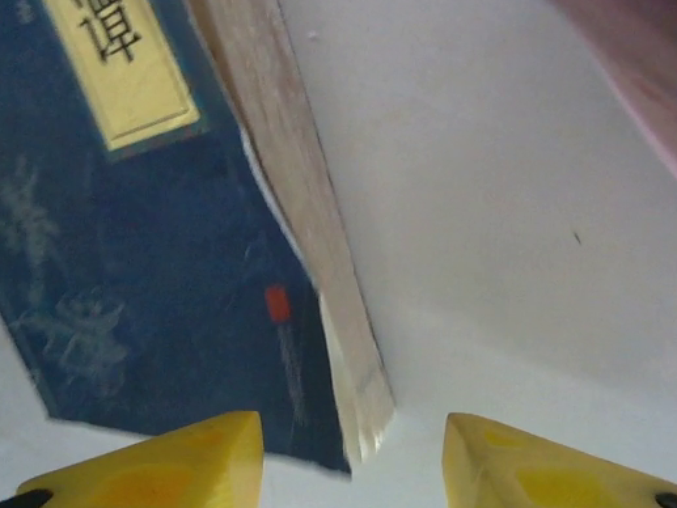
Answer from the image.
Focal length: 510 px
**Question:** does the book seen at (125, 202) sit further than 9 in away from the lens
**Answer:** no

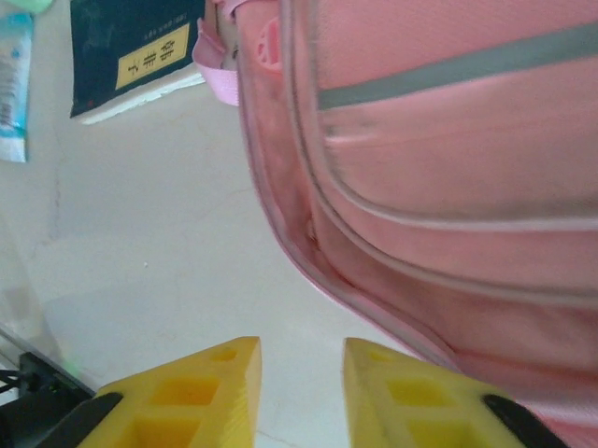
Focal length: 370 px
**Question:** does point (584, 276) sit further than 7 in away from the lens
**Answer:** no

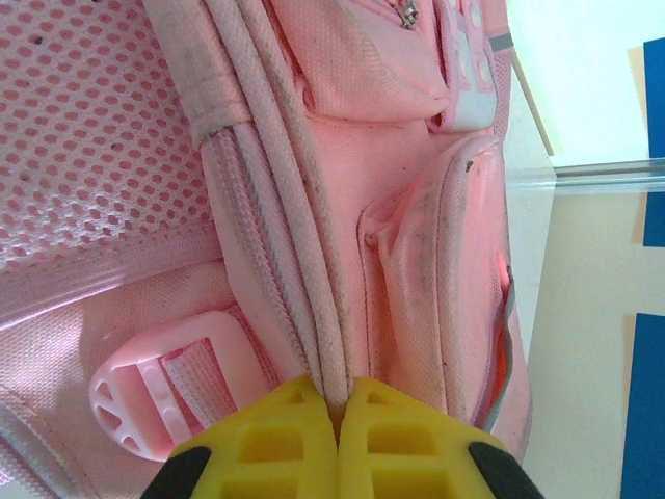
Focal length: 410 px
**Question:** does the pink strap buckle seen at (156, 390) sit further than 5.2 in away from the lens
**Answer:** no

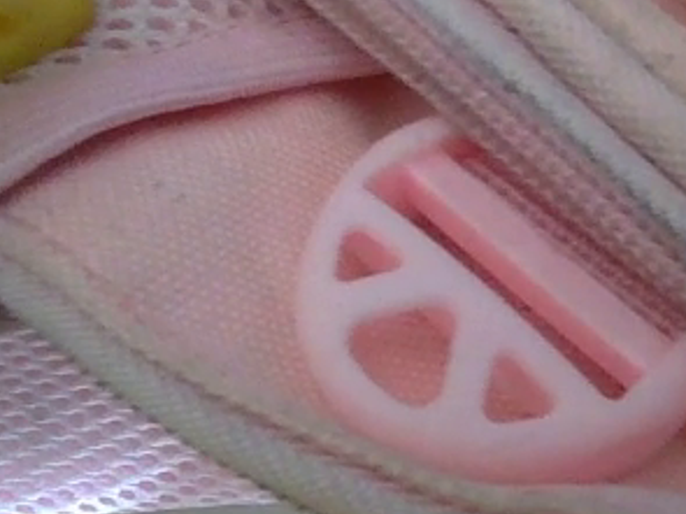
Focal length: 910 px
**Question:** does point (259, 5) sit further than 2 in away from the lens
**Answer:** yes

